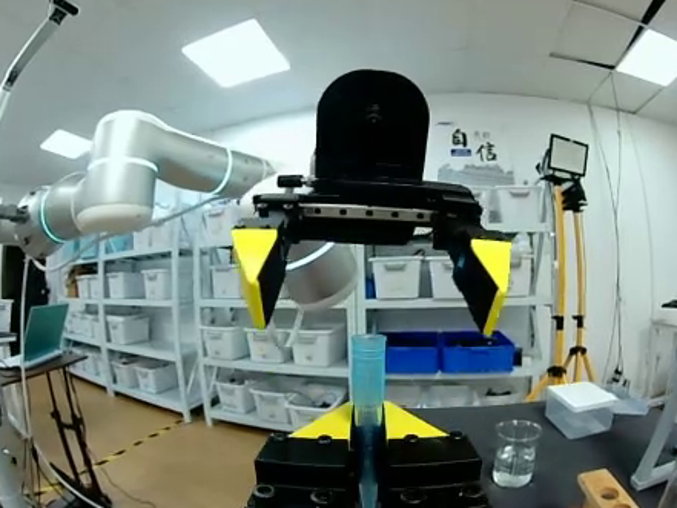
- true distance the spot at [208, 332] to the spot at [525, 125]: 2.92 m
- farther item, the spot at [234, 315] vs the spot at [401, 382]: the spot at [234, 315]
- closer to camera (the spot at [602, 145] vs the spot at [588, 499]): the spot at [588, 499]
